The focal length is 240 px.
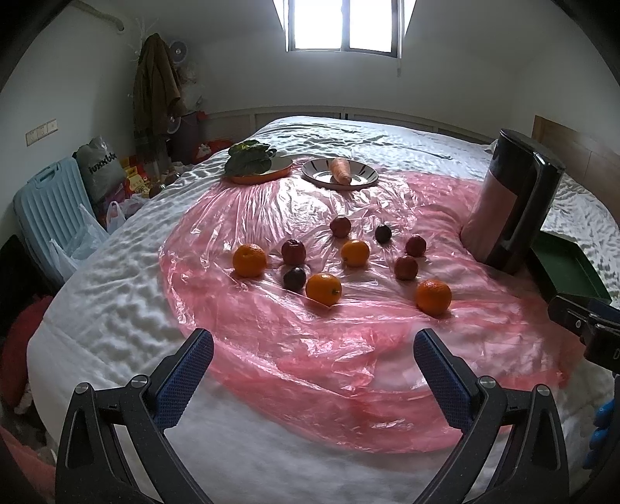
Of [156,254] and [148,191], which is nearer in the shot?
[156,254]

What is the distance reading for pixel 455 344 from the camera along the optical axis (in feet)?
0.646

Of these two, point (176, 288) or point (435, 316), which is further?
point (176, 288)

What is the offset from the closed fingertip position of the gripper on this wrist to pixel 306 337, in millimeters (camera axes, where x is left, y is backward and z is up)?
(4, -85, -37)

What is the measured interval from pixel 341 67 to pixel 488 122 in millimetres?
1406

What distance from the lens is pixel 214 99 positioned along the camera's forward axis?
5.564 feet

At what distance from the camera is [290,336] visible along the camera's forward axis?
0.218 m

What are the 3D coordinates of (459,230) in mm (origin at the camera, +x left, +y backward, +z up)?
(-299, -410, 63)

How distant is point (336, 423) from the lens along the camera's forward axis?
0.490 ft

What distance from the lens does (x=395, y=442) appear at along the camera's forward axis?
13.2 centimetres

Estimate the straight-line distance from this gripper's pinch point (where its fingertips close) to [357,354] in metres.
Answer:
0.091

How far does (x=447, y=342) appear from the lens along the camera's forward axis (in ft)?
0.654

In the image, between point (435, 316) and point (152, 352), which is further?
point (435, 316)

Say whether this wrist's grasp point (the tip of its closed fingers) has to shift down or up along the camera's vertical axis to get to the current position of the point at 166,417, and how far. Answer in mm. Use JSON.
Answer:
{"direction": "down", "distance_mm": 18}

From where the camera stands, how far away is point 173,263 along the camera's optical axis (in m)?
0.299

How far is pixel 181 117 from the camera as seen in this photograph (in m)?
1.530

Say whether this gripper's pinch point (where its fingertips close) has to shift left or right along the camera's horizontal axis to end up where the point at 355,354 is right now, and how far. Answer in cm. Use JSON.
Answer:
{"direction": "right", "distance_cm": 3.9}

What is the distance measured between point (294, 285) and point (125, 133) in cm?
185.7

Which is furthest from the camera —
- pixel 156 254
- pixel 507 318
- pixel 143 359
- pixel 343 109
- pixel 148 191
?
pixel 343 109

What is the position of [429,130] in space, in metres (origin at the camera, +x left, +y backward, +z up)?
(-1.032, -1.657, 1.145)

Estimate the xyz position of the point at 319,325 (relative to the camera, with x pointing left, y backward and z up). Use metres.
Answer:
(-0.009, -0.229, -0.063)

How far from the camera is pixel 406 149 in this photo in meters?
0.829

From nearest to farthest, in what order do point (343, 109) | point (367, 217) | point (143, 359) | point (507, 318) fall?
point (143, 359) < point (507, 318) < point (367, 217) < point (343, 109)

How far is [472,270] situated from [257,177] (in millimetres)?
476

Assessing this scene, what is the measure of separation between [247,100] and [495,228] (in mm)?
2155

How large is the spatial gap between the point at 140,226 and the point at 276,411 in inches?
16.62

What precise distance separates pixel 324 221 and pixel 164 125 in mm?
1710
